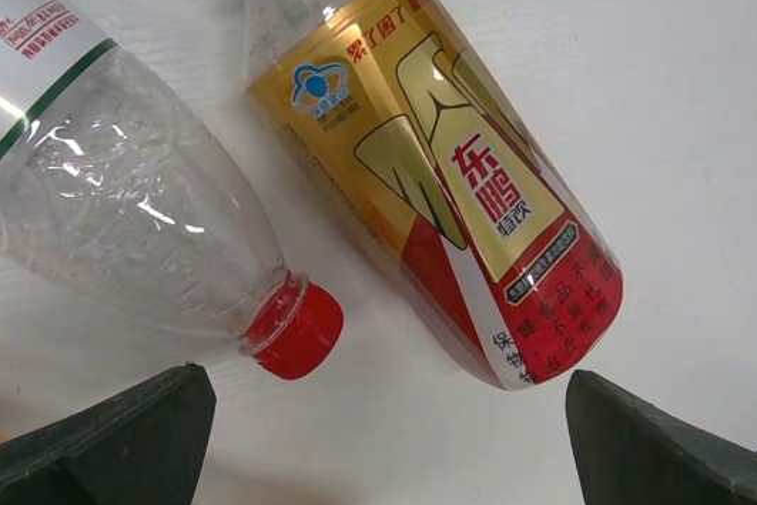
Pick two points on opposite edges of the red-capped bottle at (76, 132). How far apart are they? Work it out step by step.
Physical span ≈ 5.9 cm
Opposite edges: (0, 251), (128, 52)
Apparent span = √((128 - 0)² + (251 - 52)²) = 237 px
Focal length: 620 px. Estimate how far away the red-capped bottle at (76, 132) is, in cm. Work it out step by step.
Distance from the camera = focal length × physical span / apparent span = 620 × 5.9 / 237 = 15.4 cm
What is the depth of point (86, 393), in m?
0.209
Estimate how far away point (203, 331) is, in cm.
18.4
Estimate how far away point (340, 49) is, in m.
0.166
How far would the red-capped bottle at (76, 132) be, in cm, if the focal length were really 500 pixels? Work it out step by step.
Distance from the camera = focal length × physical span / apparent span = 500 × 5.9 / 237 = 12.4 cm
